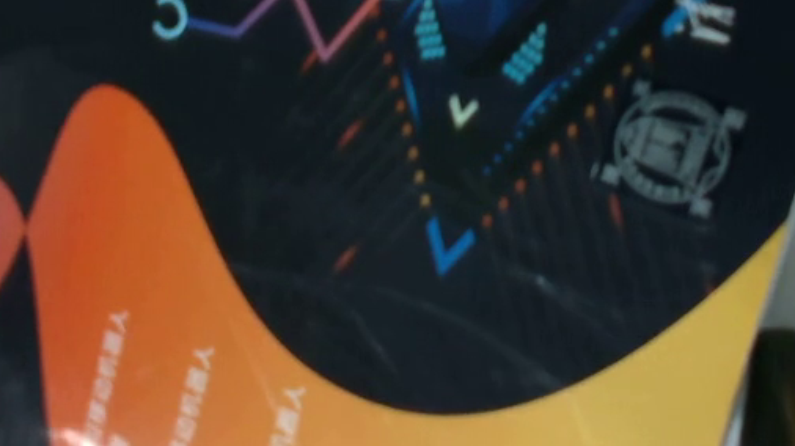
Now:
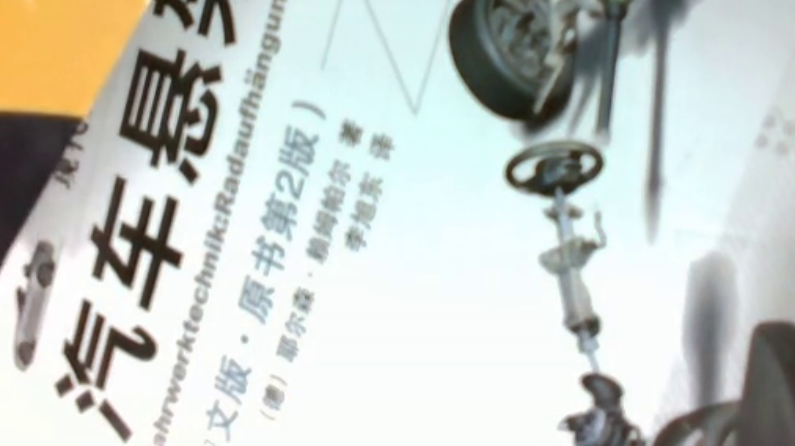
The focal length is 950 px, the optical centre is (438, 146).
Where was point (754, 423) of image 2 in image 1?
on the gripper
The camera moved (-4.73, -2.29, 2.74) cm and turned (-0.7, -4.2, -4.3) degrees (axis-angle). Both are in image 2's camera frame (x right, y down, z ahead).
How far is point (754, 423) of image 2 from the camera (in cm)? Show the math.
Match in image 1: it moves with the camera, so can't triangulate
Estimated depth ≈ 11.4 cm
